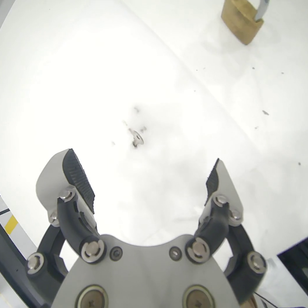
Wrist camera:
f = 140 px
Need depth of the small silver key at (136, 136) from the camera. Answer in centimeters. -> 18.6 cm or so.
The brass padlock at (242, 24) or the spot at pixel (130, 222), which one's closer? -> Closer: the brass padlock at (242, 24)
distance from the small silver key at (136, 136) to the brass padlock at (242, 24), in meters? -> Estimated: 0.162 m.
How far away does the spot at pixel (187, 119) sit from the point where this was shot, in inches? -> 6.7 in, roughly.
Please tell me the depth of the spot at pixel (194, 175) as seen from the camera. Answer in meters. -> I'd estimate 0.177 m.
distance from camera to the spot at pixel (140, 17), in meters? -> Depth: 0.166 m.
